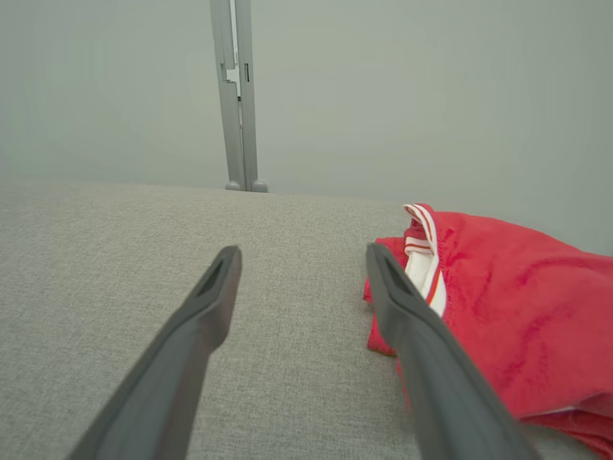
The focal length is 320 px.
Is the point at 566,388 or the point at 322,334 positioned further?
the point at 322,334

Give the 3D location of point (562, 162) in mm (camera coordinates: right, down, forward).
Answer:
(552, -145, 687)

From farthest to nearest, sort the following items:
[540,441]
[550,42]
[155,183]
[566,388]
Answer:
1. [155,183]
2. [550,42]
3. [540,441]
4. [566,388]

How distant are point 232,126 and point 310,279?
538mm

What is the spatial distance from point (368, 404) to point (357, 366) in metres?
0.026

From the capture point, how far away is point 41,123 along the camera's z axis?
747 mm

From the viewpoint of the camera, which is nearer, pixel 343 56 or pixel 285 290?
pixel 285 290

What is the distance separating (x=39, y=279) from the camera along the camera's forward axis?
0.878 feet

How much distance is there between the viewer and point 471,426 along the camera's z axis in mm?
56

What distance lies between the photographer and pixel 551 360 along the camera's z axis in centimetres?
16.8

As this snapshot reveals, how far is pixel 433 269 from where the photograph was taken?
212mm

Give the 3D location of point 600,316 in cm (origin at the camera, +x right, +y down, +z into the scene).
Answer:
(17.1, 5.0, 18.4)

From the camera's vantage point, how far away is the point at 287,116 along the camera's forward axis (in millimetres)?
697

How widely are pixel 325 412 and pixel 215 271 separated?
5.65 inches

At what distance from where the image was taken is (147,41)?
629mm

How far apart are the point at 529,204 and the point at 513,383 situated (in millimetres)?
722

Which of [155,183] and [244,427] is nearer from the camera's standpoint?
[244,427]

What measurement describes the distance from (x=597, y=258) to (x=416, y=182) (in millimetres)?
531

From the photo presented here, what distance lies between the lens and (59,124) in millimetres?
742

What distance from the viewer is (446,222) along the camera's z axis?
0.861 ft

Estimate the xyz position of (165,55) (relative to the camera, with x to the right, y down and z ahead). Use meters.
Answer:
(-0.294, -0.365, 0.641)

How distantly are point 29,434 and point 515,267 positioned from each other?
0.321 meters

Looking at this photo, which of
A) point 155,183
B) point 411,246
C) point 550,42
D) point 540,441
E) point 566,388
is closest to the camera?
point 566,388
